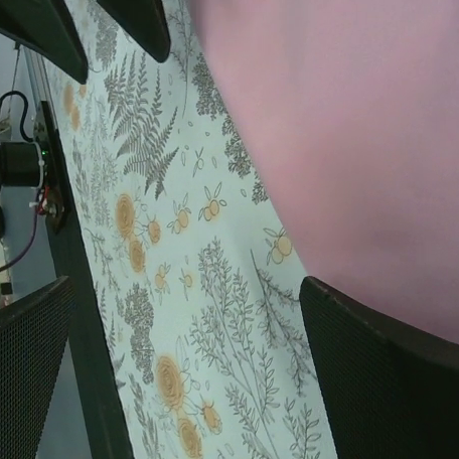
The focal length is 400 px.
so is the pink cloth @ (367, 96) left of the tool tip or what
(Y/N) N
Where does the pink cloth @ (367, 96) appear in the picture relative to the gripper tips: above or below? above
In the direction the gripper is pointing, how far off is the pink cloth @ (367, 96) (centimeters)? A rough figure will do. 6
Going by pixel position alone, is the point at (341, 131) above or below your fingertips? above
